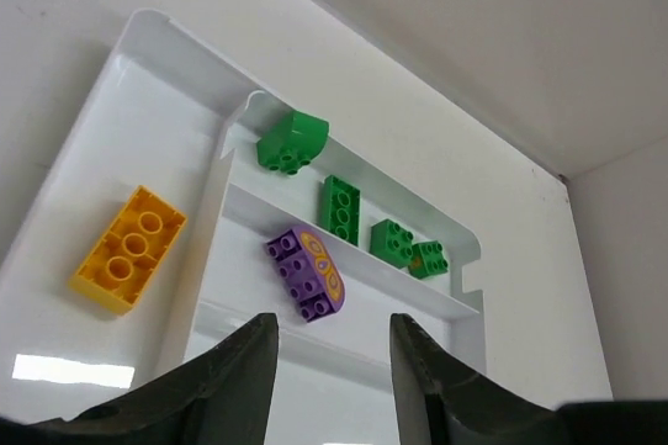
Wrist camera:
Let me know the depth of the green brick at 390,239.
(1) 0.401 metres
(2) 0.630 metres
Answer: 1
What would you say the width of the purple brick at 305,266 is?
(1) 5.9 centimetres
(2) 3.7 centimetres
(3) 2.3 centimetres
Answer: 2
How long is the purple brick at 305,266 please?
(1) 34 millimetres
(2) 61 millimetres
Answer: 2
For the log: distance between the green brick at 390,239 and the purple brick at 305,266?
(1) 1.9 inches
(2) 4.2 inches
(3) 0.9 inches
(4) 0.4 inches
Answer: 2
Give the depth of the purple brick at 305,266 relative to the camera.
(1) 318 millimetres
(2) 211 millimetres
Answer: 1
